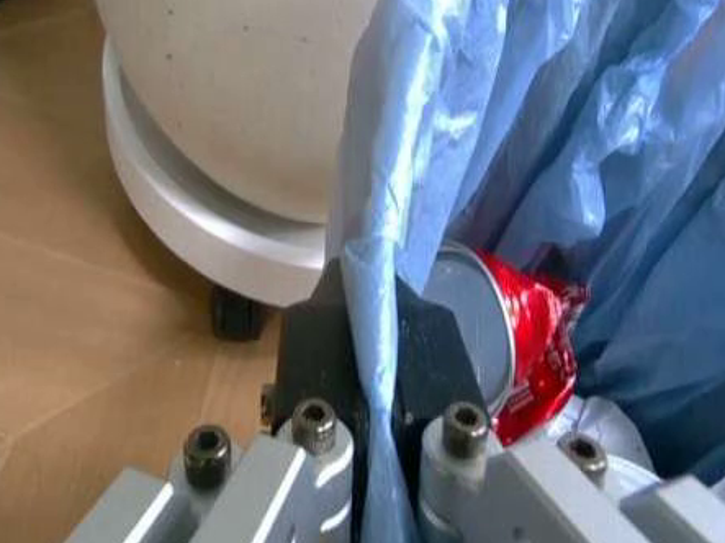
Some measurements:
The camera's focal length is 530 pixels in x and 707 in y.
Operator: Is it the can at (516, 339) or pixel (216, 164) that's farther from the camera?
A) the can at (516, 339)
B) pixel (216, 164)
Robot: B
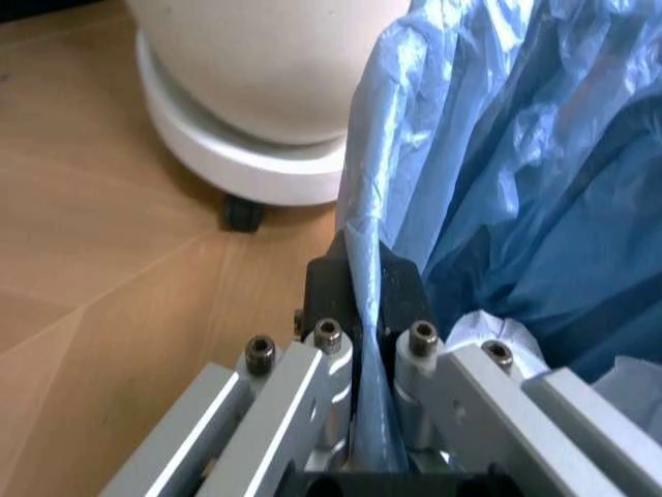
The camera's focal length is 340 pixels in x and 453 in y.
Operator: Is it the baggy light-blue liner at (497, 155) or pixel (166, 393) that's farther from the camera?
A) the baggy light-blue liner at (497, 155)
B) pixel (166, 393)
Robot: B
